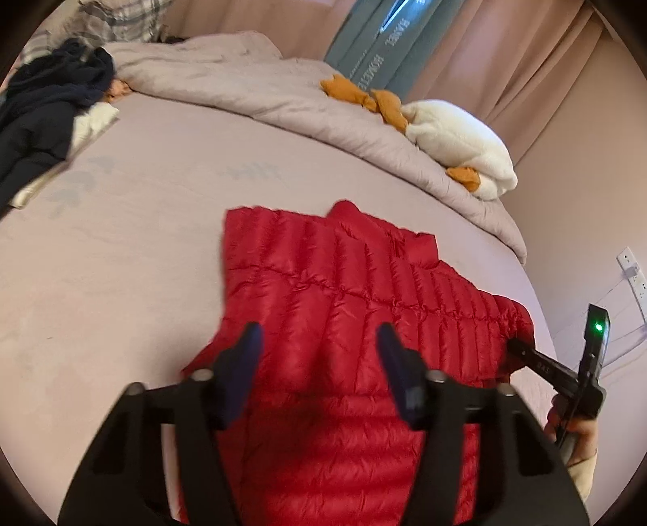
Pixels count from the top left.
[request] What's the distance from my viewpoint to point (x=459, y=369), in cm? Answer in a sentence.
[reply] From where the picture was taken, point (x=459, y=369) is about 22.8 cm away.
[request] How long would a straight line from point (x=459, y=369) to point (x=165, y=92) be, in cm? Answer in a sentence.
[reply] The distance of point (x=459, y=369) from point (x=165, y=92) is about 77.0 cm.
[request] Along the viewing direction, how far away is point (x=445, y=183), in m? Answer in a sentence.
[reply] The estimated depth of point (x=445, y=183) from the camera is 0.620 m.
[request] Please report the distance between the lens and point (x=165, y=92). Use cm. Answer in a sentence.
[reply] The estimated depth of point (x=165, y=92) from the camera is 39.8 cm.
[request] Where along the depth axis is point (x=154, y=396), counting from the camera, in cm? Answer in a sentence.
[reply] Point (x=154, y=396) sits 6.3 cm from the camera.
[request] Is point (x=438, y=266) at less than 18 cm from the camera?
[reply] No.
